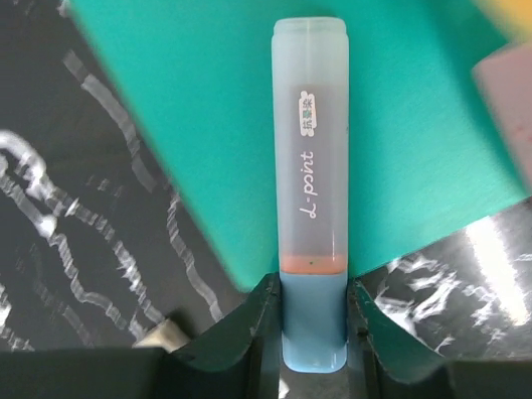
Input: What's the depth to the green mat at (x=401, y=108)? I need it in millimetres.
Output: The estimated depth of the green mat at (x=401, y=108) from the camera is 129 mm.
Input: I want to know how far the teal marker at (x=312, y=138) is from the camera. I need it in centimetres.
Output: From the viewpoint of this photo, the teal marker at (x=312, y=138) is 12.0 cm away.
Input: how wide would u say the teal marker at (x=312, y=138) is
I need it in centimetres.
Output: A gripper closing on the teal marker at (x=312, y=138) needs an opening of about 2.3 cm.
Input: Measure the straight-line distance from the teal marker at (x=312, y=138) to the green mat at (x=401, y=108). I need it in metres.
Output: The direct distance between the teal marker at (x=312, y=138) and the green mat at (x=401, y=108) works out to 0.033 m.
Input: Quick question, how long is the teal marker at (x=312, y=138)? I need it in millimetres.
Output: The length of the teal marker at (x=312, y=138) is about 115 mm.
